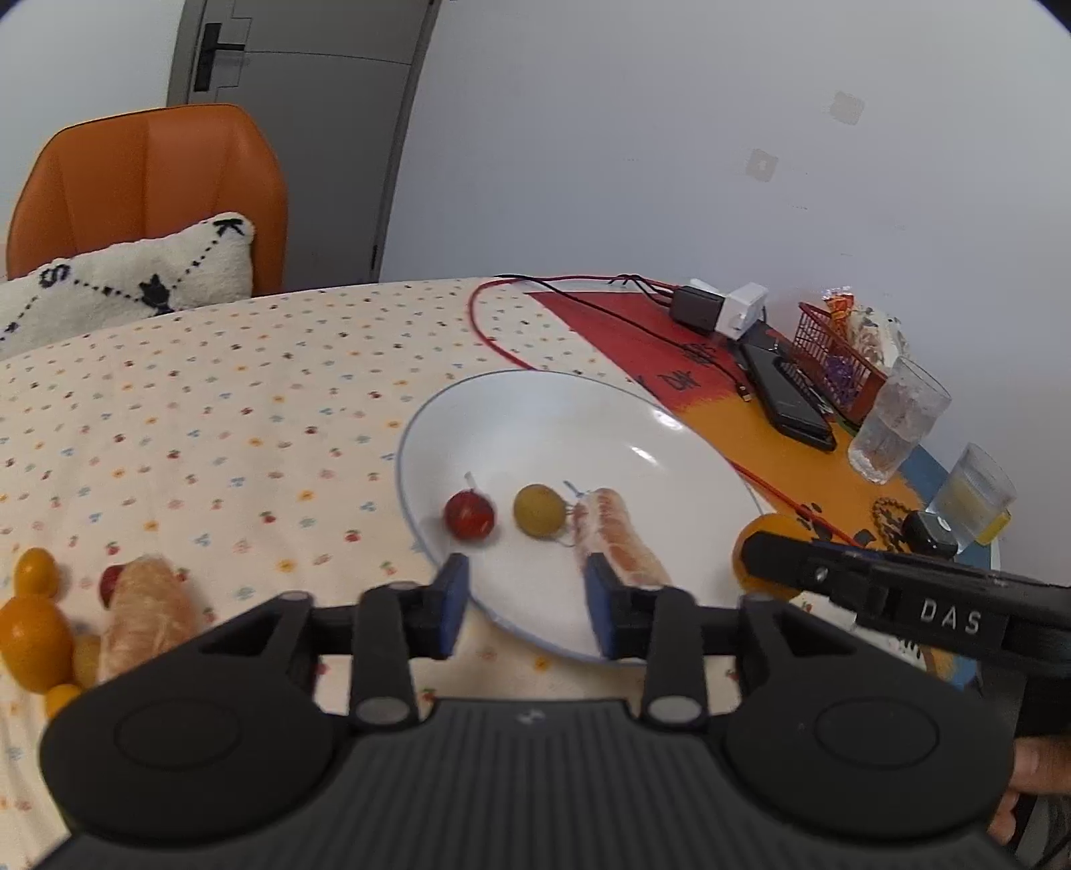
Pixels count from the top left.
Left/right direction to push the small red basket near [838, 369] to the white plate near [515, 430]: left.
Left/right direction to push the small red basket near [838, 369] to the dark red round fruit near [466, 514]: left.
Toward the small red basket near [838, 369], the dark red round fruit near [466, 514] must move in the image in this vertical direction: up.
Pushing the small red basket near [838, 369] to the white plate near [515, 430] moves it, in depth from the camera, closer
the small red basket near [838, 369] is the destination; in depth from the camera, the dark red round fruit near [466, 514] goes farther
